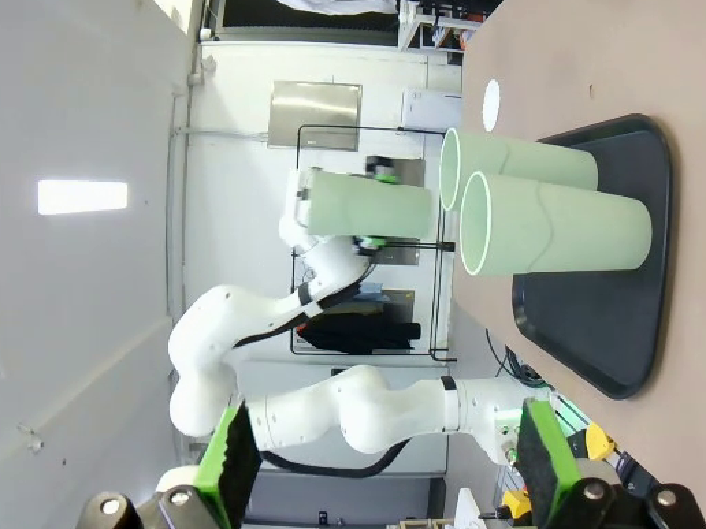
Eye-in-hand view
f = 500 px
> What depth does the camera see point [595, 142] at (metres)? Use a full sentence.
The distance from the camera to point [595, 142] comes out to 0.48 meters.
> Which one is more distant from the lens: point [36, 159] or point [164, 155]? Use a full sentence.
Given point [36, 159] and point [164, 155], the farther one from the lens is point [164, 155].
> Camera-to-point [19, 25] range (metres)? Use a full sentence.
From the lens, point [19, 25] is about 1.75 meters away.
> distance from camera to point [374, 6] (metres)? Use a full sentence.
The camera is separated from point [374, 6] by 2.41 meters.
> Depth of point [494, 142] from the viewer (metres)? Use a full sentence.
The camera sees point [494, 142] at a depth of 0.48 meters.
> Could you work out the distance between point [164, 155] and point [494, 142] (metres)? Use a full sentence.
Point [164, 155] and point [494, 142] are 3.91 meters apart.
> How far is point [545, 449] from me, looking through this camera (metres)? Use a full sentence.
Point [545, 449] has a depth from the camera of 0.11 meters.
> what's the real distance point [595, 142] to point [545, 449]
(Unit: metres) Use a full sentence.
The 3D distance between point [595, 142] and point [545, 449] comes to 0.46 meters.
